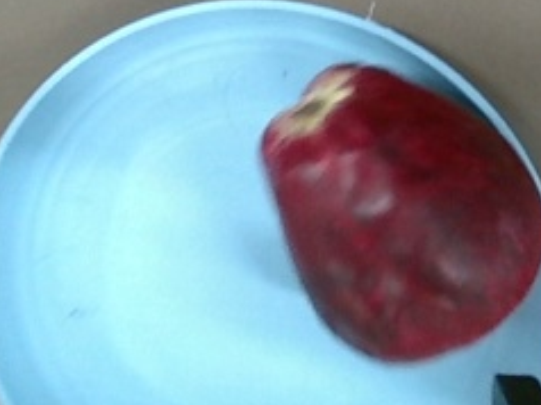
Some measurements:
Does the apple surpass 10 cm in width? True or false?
false

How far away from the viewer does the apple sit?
approximately 21.4 cm

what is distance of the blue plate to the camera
approximately 31.8 cm

